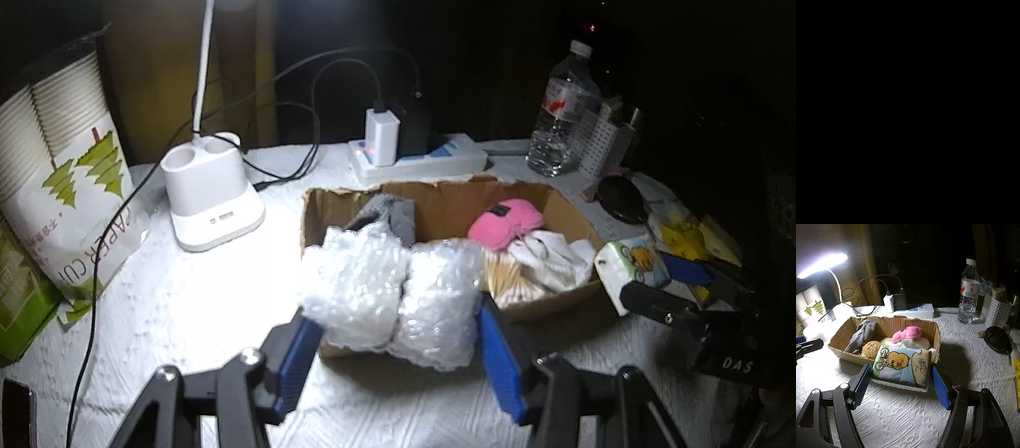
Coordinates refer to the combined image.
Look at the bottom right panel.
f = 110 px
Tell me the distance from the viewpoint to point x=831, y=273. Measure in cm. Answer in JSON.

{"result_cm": 23.7}

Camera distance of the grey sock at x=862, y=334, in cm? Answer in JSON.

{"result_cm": 26.1}

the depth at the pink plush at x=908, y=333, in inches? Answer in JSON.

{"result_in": 9.0}

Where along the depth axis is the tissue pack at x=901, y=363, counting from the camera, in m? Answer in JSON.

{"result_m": 0.109}

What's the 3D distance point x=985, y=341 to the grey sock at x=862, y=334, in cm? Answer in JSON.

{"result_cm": 34.8}

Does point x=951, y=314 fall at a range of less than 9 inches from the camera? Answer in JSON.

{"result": false}

